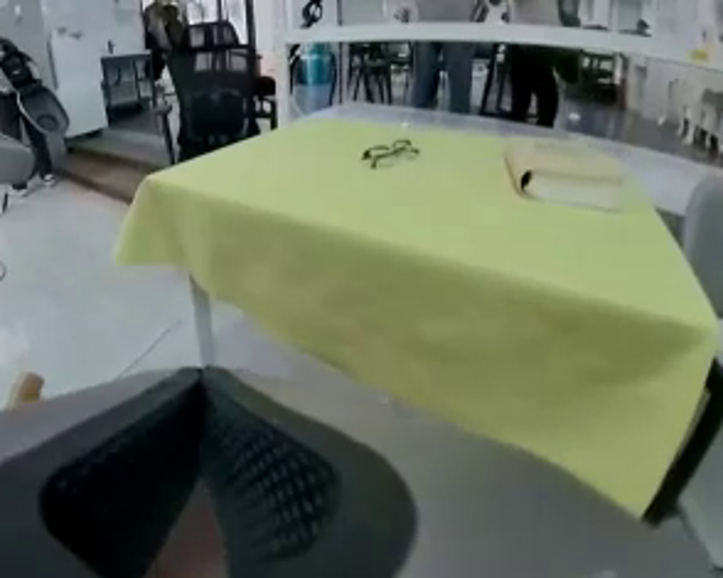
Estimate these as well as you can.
Q1. distance between point (x=65, y=237) and point (x=129, y=102), in meters?
A1. 2.76

Q2. Tell me the distance between the camera and point (x=205, y=87). Give it in meters.
A2. 1.72

Q3. If you measured straight from point (x=205, y=87) to point (x=126, y=340) with a ruler, what would you get, in meters?
A3. 1.42

Q4. Work out whether point (x=30, y=313) or point (x=129, y=102) is the more distant one.
A4. point (x=129, y=102)

Q5. Estimate the distance between the camera and point (x=328, y=197). Give it in meters.
A5. 0.54

